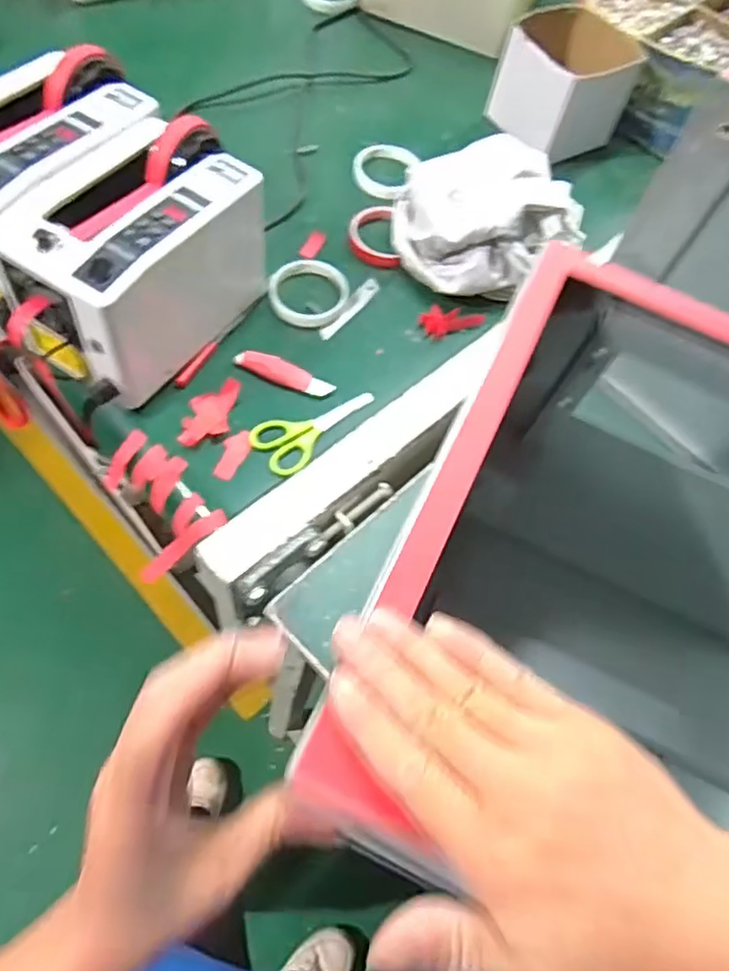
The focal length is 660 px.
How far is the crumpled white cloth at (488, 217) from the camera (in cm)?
74.0
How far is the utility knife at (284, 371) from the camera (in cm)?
67.3
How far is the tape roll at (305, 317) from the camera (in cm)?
72.2
